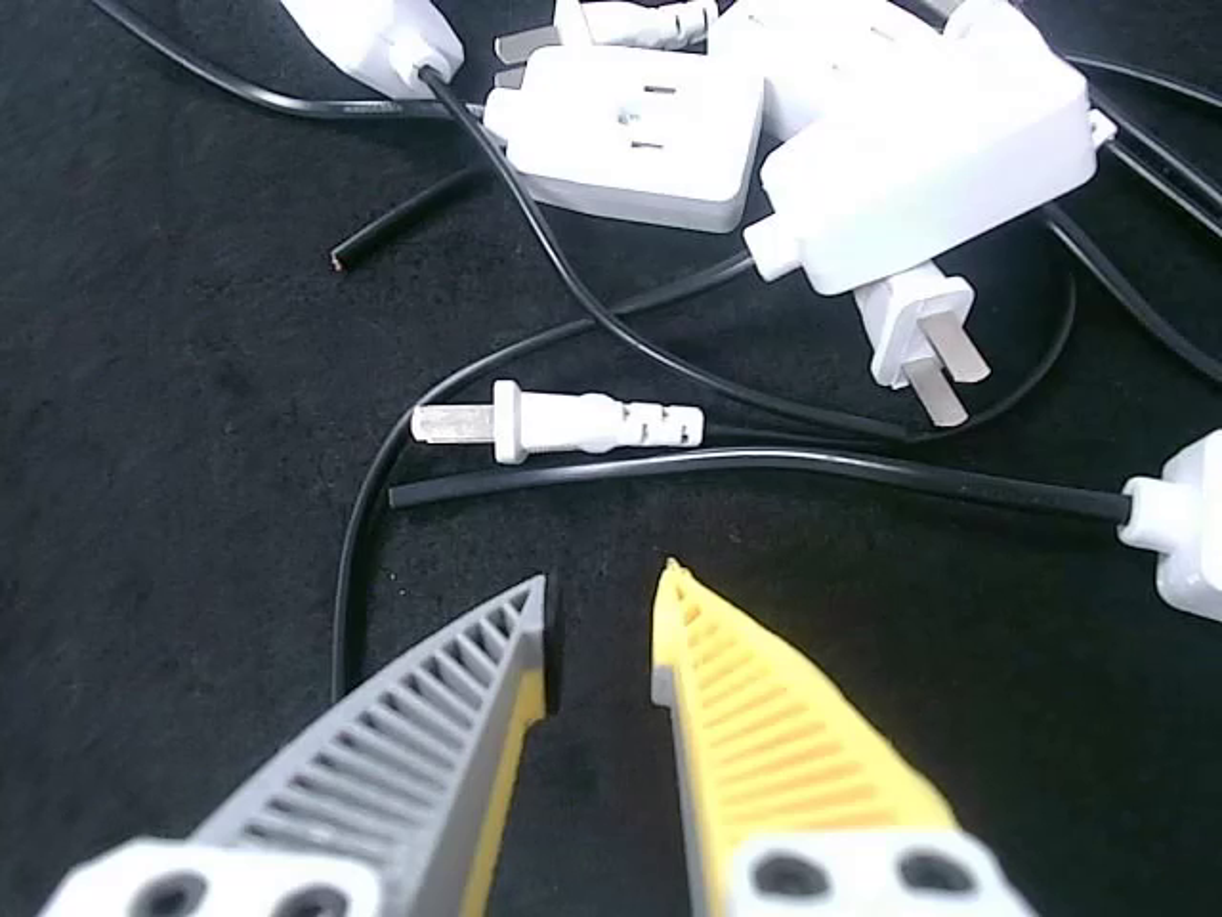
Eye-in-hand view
In the real world, how long is the socket? Use millimeters. Roughly is fine.
56
Checking: how far is the loose plug from my camera right now? Use millimeters. Roughly is fine.
162
the socket, width
Use millimeters. Roughly is fine.
34
